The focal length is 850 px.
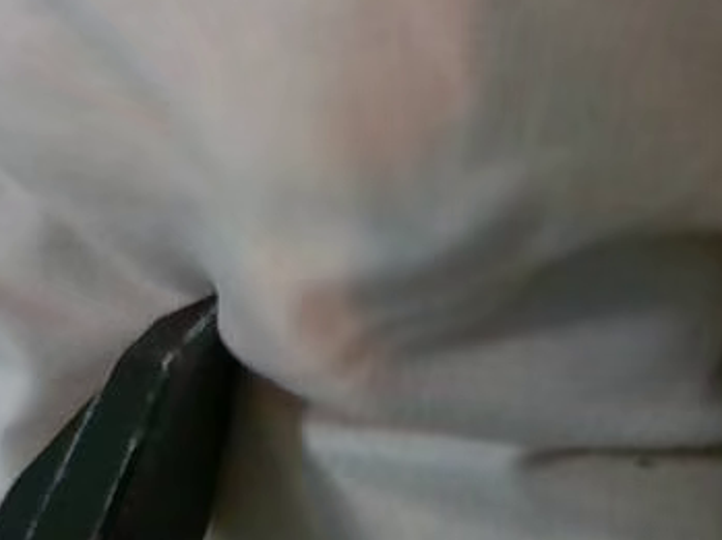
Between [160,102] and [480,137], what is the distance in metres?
0.031

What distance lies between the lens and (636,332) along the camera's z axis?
0.082 metres

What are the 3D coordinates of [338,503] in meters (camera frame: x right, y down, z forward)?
(-0.002, 0.025, 0.097)

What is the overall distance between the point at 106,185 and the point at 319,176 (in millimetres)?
31

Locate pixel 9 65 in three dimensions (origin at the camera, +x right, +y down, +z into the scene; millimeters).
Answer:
(-35, -21, 86)

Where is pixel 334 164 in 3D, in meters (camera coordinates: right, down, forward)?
(-0.002, -0.008, 0.066)

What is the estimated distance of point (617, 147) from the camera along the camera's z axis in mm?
64

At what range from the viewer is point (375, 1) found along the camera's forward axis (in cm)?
5.9

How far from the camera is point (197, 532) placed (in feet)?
0.310

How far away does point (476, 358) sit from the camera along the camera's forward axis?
0.271ft

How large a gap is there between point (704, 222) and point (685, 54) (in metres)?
0.019

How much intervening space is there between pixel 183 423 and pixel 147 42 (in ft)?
0.122

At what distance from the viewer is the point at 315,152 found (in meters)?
0.066

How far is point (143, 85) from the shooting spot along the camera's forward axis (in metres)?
0.076

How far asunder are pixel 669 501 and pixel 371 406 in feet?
0.112

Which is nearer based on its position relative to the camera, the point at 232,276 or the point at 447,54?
the point at 447,54

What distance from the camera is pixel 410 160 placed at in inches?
2.50

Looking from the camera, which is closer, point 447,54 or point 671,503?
point 447,54

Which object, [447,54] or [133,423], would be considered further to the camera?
[133,423]

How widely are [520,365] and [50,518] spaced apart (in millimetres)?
43

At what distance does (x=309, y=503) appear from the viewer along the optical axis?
9.8 centimetres
